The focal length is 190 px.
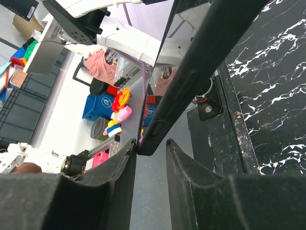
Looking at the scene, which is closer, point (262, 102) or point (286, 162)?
point (286, 162)

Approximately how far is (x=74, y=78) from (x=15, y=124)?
0.767 metres

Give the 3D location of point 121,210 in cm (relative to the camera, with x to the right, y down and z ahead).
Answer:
(-1.3, 3.8, 7.5)

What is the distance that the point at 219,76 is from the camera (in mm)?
539

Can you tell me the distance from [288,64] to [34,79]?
2482mm

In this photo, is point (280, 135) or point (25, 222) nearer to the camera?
point (25, 222)

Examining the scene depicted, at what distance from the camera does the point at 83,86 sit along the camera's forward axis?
2674 mm

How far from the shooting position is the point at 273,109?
1.266ft

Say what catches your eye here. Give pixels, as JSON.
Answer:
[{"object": "phone", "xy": [159, 91]}]

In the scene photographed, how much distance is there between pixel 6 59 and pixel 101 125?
150.3 centimetres

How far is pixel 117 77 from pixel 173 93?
104.3cm

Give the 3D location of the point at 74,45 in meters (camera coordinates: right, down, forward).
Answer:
(-0.554, -0.495, 1.298)

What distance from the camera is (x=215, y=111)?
497 mm

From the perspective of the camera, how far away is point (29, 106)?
203.7 centimetres

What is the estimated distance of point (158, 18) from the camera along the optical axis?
676 millimetres

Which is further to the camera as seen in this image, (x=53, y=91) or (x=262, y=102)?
(x=53, y=91)

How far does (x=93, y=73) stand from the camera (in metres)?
1.389

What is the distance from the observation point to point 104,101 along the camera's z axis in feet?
7.655
